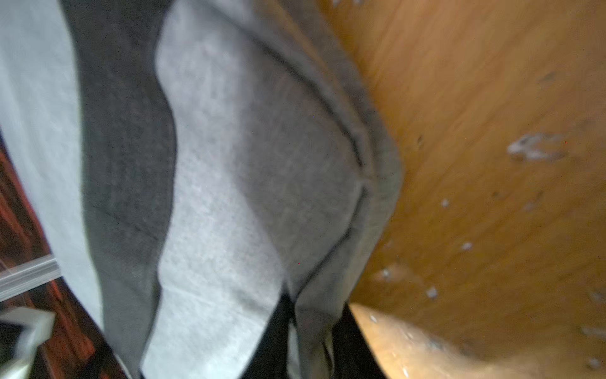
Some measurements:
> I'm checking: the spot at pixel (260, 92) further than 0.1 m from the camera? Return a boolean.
false
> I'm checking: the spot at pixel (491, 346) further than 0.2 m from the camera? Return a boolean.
false
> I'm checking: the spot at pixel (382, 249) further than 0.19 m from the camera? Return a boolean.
false
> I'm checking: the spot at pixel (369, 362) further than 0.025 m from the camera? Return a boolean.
true
